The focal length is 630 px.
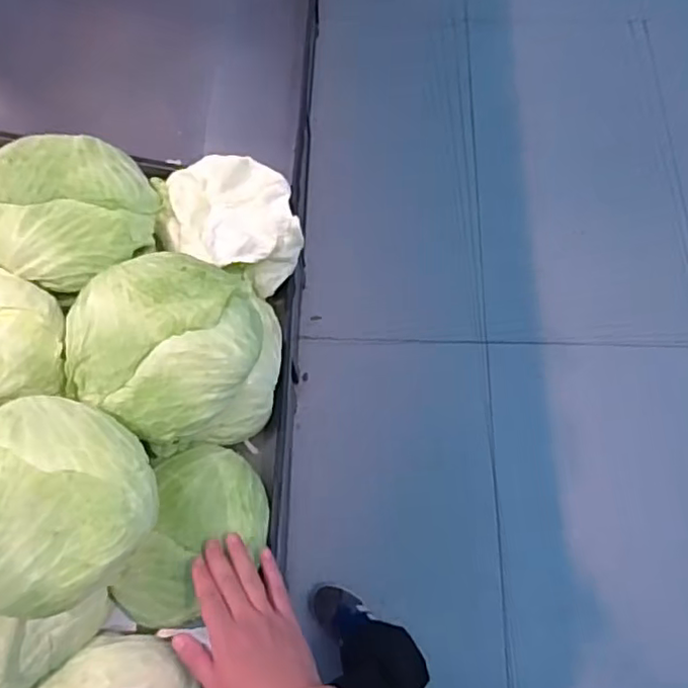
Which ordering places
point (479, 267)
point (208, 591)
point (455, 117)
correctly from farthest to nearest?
point (455, 117) > point (479, 267) > point (208, 591)

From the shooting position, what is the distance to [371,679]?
42.93 inches

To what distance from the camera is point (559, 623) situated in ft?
4.894

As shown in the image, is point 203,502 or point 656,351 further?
point 656,351

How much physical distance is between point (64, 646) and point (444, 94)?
5.962 ft

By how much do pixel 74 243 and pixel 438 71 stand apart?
160.9 centimetres

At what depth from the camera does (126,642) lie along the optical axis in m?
0.628

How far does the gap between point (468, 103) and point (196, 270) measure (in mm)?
1524

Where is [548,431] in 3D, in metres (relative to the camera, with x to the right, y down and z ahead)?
(0.532, 0.227, 1.626)

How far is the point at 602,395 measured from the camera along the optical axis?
1.585 meters

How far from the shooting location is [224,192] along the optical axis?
0.755 meters

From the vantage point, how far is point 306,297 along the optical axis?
1735 mm

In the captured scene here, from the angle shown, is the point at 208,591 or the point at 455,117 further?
the point at 455,117

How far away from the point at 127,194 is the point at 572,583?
1363 mm

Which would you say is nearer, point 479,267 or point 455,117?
point 479,267

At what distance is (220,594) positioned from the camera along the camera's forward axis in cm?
59.1

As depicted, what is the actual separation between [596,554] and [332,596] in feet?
2.158

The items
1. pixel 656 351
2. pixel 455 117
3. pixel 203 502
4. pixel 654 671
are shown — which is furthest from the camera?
pixel 455 117

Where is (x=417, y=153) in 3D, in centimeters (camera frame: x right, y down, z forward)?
(22.8, -59.2, 194.3)

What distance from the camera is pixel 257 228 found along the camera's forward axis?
74.4cm

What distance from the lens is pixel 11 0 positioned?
98.4cm

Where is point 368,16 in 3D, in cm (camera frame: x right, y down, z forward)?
(7.9, -104.6, 200.0)

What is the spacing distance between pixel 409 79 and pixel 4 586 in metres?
1.858
